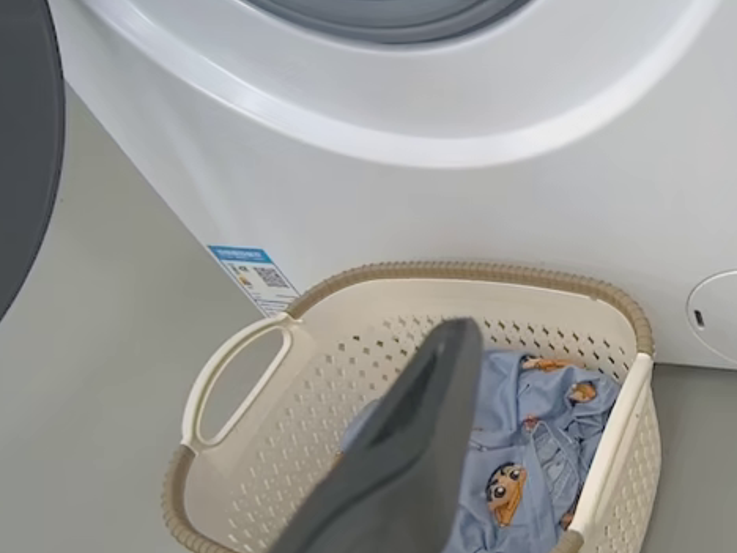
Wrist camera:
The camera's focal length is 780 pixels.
(1) More than 14 in between the camera and the point at (731, 341)?
Solution: Yes.
(2) More than 20 in between the camera and the point at (216, 342)?
Solution: Yes.
(3) More than 12 in between the camera and the point at (281, 284)?
Solution: Yes.
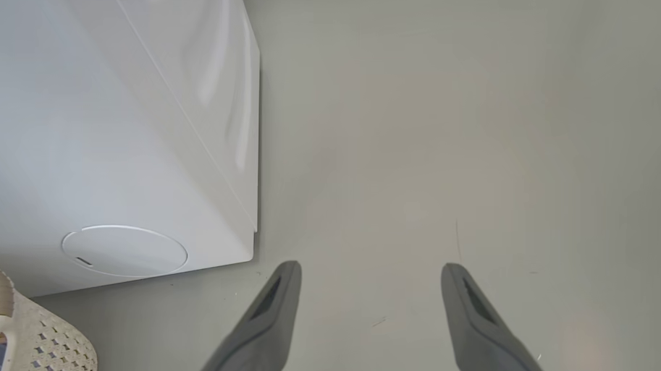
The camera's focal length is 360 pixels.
(4) More than 20 in between the camera and the point at (143, 52)?
Solution: No.
(5) More than 30 in between the camera and the point at (219, 308)?
Solution: No.
(6) More than 20 in between the camera and the point at (430, 218)?
Solution: No.
